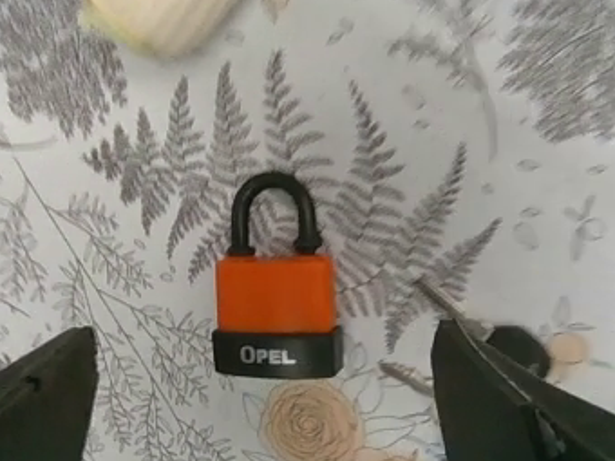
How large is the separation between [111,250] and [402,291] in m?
0.117

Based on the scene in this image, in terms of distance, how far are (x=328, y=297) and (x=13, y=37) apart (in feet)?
0.532

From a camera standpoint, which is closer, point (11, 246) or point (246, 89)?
point (246, 89)

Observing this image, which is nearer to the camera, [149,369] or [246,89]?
[246,89]

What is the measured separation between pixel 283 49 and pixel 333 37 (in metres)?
0.018

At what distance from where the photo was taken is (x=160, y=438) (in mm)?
291

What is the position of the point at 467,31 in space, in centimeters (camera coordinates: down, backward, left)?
(-6.5, -23.6, -5.2)

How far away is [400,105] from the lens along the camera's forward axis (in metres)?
0.245

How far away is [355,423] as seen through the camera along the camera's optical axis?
10.56 inches

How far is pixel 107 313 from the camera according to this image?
0.944 ft

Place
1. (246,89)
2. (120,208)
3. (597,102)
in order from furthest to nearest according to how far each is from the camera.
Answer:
(120,208) > (246,89) > (597,102)

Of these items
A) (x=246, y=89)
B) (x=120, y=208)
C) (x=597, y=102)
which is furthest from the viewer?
(x=120, y=208)

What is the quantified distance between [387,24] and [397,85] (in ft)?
0.067

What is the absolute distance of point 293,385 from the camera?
0.892 feet

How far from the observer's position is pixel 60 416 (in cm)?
12.1

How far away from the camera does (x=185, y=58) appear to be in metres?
0.261

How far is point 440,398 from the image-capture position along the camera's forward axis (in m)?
0.147

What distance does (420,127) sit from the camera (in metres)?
0.244

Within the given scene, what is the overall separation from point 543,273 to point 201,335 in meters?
0.129

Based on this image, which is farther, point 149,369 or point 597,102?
point 149,369

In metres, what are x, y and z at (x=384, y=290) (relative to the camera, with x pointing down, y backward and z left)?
(0.022, -0.257, -0.027)

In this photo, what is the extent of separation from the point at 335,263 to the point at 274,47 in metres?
0.080

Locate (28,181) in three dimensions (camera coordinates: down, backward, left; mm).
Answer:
(-20, -287, 115)
